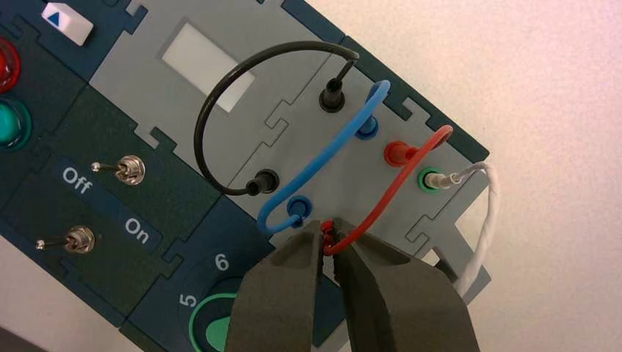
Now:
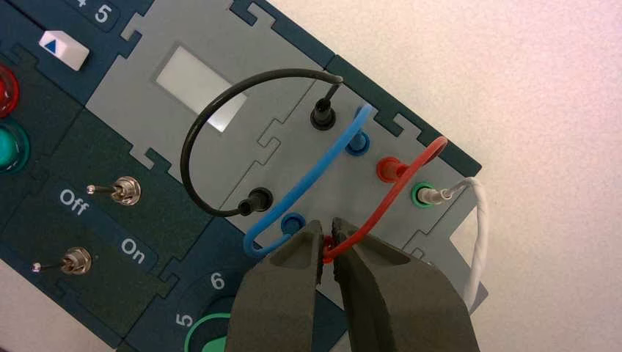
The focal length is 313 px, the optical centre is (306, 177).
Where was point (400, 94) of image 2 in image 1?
[406, 81]
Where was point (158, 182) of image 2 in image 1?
[163, 162]
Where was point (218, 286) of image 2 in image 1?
[223, 267]
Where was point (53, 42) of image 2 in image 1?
[57, 14]
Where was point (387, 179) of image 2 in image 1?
[395, 163]
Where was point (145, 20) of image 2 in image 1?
out of view
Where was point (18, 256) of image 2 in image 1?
[20, 233]
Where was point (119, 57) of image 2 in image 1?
[124, 33]
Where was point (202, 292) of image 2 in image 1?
[207, 273]
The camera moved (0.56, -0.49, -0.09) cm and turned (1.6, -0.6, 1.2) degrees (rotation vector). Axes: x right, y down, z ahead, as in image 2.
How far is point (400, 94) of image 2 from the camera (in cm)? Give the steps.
In image 1: (406, 81)
Lens distortion: small
Without the rotation = (406, 81) rotated by (-1.6, 0.6, -1.2) degrees = (407, 88)
Disparity in x = 407 − 400 = 7 px, too small to triangulate
Estimated depth ≈ 24.8 cm
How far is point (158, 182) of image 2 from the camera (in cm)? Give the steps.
In image 1: (163, 162)
Lens distortion: small
Without the rotation = (163, 162) rotated by (-1.6, 0.6, -1.2) degrees = (167, 174)
Disparity in x = 167 − 158 = 9 px, too small to triangulate
Estimated depth ≈ 17.8 cm
